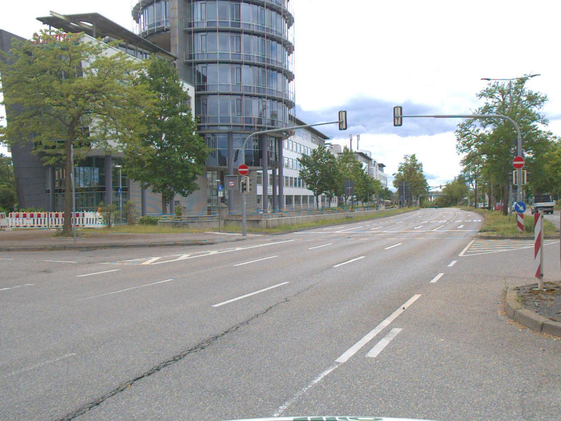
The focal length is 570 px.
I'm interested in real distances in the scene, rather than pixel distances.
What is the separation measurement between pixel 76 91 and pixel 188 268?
14128 mm

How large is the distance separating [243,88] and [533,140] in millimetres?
39374

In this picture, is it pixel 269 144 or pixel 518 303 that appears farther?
pixel 269 144

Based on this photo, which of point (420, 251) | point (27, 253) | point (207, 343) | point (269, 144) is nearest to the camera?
point (207, 343)

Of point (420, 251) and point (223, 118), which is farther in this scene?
point (223, 118)

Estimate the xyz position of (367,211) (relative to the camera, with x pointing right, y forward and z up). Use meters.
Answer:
(10.70, 69.35, -0.13)

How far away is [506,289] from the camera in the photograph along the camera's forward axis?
10115mm

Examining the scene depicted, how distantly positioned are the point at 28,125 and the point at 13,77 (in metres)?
3.45

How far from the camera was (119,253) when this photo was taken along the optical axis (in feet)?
76.4

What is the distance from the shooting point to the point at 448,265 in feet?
47.7

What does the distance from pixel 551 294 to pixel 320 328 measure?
3.89 m

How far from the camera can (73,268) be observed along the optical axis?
57.5 ft

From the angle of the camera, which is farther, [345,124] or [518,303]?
[345,124]

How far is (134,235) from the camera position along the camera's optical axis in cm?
3041

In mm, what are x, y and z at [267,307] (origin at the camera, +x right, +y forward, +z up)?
(-208, 9204, -1497)

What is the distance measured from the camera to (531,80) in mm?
45673

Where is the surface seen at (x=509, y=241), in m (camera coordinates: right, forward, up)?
(9.22, 22.37, -1.21)

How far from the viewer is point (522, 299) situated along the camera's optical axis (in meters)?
8.00

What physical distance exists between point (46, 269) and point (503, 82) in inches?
1583

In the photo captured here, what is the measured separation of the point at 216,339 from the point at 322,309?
2.28 meters

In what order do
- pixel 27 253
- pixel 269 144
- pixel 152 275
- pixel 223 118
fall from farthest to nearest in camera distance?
pixel 269 144
pixel 223 118
pixel 27 253
pixel 152 275

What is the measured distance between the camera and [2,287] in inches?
472

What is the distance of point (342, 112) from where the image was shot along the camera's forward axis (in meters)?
30.4
